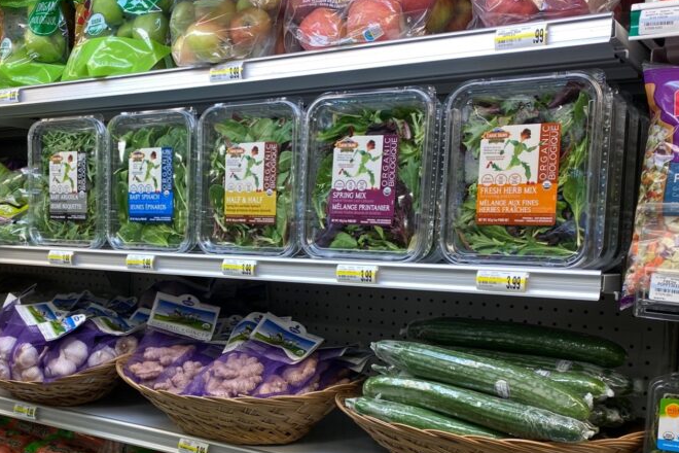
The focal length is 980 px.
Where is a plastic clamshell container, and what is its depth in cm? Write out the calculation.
Location: (528, 170)
Endpoints: (503, 263), (554, 73)
Size in pixels = √((554 - 503)² + (263 - 73)²) = 197 px
Actual size ≈ 25.6 cm
Distance = focal length × actual size / size in pixels = 980 × 25.6 / 197 = 127.4 cm
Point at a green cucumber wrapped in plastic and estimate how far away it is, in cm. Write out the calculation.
Location: (478, 410)
Endpoints: (366, 382), (593, 434)
Size in pixels = √((593 - 366)² + (434 - 382)²) = 233 px
Actual size ≈ 30.4 cm
Distance = focal length × actual size / size in pixels = 980 × 30.4 / 233 = 127.9 cm
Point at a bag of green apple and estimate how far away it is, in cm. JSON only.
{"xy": [30, 23], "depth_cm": 188.9}
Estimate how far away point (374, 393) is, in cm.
139.7
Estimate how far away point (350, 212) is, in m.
1.43
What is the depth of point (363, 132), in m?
1.43
